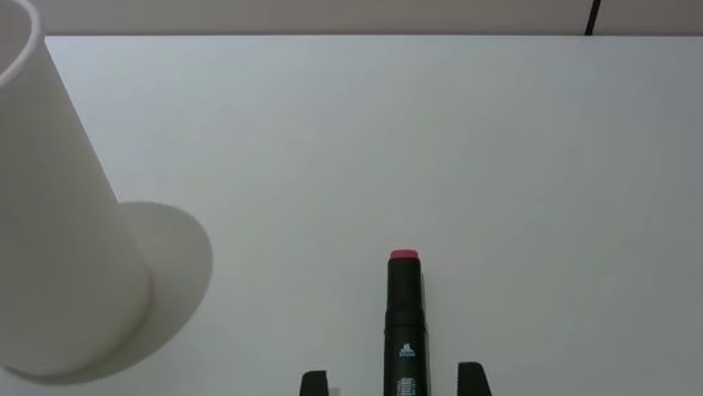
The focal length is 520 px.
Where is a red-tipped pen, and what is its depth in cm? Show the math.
Location: (404, 362)
Edges: (384, 371), (427, 371)
Size in the image = 427 - 384 = 43 px
True size: about 1.5 cm
Distance from the camera = focal length * true size / size in the image = 520 * 1.5 / 43 = 18.1 cm
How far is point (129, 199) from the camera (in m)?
0.26
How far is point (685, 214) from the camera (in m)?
0.23
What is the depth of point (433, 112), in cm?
28.8
